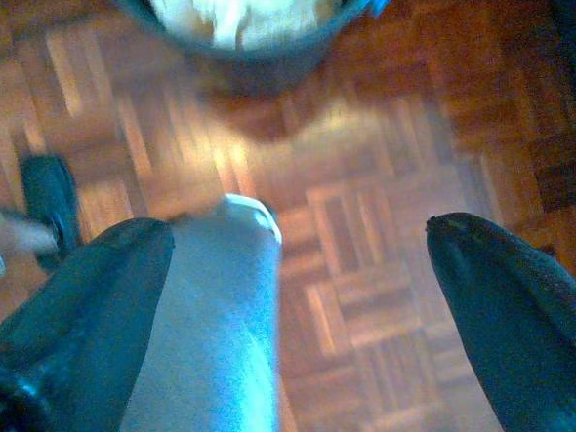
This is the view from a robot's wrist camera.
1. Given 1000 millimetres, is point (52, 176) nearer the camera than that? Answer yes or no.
yes
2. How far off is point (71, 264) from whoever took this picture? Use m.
Its depth is about 0.073 metres.
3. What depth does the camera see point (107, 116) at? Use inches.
Estimated at 24.5 inches.
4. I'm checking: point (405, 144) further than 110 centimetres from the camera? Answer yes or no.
no
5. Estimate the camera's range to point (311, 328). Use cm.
Maybe 64.8 centimetres.
